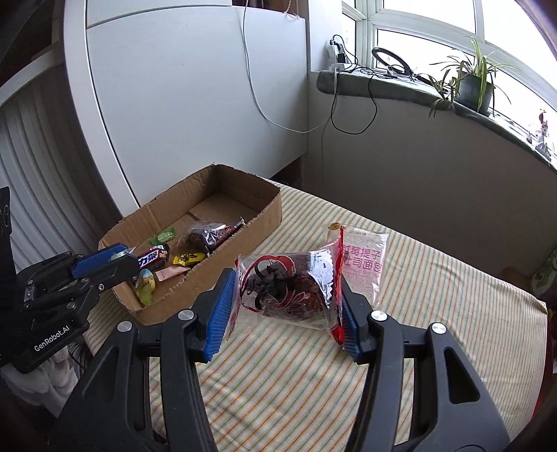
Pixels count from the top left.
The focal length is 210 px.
Q1. Which sits closer to the camera, the spot at (238, 217) or the spot at (231, 291), in this frame?
A1. It looks like the spot at (231, 291) is nearer.

Q2. Which sits closer to the camera, the spot at (385, 121) or the spot at (137, 183), in this frame?
A2. It looks like the spot at (137, 183) is nearer.

Q3. Which sits closer to the camera, the spot at (405, 275) or the spot at (290, 97), in this frame?
A3. It looks like the spot at (405, 275) is nearer.

Q4. Quick one: depth of the spot at (126, 208)?
A4. That's 31.6 cm.

Q5. If you measured straight from the spot at (137, 183) to the spot at (238, 217) with a ruler, what would you get?
A5. Around 20.4 cm.

Q6. Estimate how far the spot at (290, 97) lies from the spot at (126, 208) in the physical scene.
A6. About 54.1 cm, straight-line.

